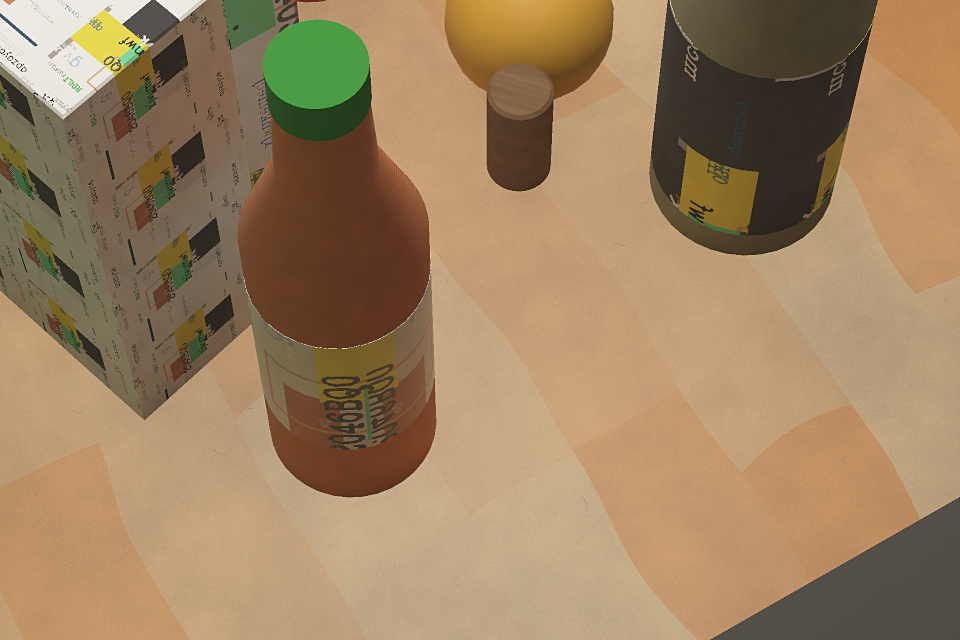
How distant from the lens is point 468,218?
96.1 centimetres

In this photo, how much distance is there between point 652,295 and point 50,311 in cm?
21.9

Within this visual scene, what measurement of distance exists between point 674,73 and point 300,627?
0.757 ft

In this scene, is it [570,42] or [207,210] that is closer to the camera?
[207,210]

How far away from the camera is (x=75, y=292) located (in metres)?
0.87

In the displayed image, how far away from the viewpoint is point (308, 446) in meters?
0.88

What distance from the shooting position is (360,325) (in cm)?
79.4

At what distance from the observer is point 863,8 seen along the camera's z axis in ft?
2.74

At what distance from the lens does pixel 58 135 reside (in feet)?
2.48

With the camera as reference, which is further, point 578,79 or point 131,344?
point 578,79

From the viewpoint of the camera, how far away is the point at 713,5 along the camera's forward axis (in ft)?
2.73

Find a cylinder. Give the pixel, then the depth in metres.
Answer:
[519, 126], 0.924 metres

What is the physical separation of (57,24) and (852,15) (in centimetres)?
25.8

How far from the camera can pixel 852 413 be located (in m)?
0.92

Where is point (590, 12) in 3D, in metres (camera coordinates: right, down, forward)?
(0.041, -0.113, 0.945)

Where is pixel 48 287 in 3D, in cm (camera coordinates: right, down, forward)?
(-15.0, -1.1, 89.0)

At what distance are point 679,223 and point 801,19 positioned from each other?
14.4 cm

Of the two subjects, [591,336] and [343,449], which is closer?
[343,449]
